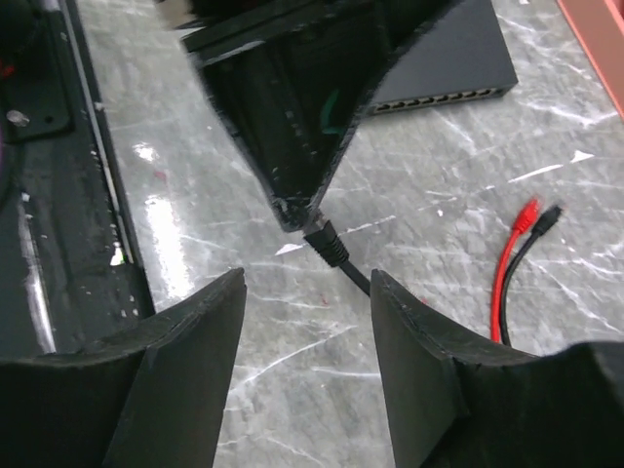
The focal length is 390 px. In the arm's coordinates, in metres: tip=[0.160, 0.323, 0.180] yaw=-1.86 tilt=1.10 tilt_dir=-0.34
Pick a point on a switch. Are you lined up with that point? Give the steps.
Switch: pixel (458, 54)
Where the gripper would land, going straight down: (292, 300)
Error right in the picture: about 0.146 m
Error up in the picture: about 0.223 m
Picture right, in the arm's axes = (cos(yaw), sin(yaw)) = (cos(-1.86), sin(-1.86)) = (-0.285, -0.958)
Picture up, in the arm's axes = (-sin(yaw), cos(yaw)) = (0.958, -0.285)
Move = error right * picture right + error up * picture up = 0.146 * (-0.285, -0.958) + 0.223 * (0.958, -0.285) = (0.172, -0.203) m
Target = tip + move = (0.160, 0.323) + (0.172, -0.203) = (0.332, 0.120) m
Distance to move = sqrt(0.172^2 + (-0.203)^2) = 0.266 m
Lined up (within 0.02 m)? 0.266 >= 0.02, so no
